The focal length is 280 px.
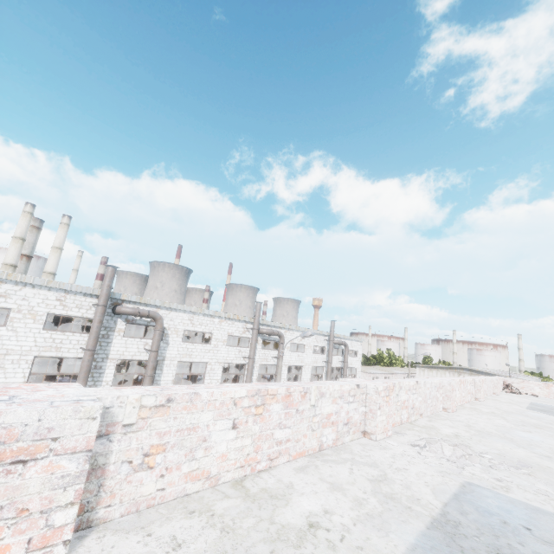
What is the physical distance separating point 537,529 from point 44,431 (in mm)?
3879

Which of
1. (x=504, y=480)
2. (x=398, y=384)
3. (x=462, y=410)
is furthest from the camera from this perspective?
(x=462, y=410)

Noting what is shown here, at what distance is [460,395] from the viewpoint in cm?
893

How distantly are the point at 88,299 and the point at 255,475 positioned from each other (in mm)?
19821

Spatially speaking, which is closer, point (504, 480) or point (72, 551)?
point (72, 551)

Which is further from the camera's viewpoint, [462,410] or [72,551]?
[462,410]

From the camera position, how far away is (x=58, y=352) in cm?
1700

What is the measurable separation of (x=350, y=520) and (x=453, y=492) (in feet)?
4.84

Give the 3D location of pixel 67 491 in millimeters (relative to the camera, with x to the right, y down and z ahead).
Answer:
(-1178, 1207, 1561)

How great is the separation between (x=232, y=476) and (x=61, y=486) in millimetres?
1467

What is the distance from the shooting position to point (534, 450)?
480cm

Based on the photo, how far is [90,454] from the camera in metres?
1.65

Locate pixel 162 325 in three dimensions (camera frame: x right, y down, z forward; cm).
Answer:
(-846, 354, 2042)

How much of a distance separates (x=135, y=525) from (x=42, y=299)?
19771 mm

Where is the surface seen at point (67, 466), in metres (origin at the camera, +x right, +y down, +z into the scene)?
(-1.18, 1.07, 1.57)

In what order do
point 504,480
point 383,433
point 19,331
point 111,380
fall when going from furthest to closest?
point 111,380 → point 19,331 → point 383,433 → point 504,480

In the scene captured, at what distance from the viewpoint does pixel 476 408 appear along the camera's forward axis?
8711 mm

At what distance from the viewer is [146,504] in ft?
6.67

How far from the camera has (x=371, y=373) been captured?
61188mm

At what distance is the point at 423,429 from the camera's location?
5273 mm

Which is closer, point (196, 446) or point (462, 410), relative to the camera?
point (196, 446)

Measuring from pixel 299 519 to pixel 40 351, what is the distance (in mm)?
20271

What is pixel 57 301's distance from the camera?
17.1 m
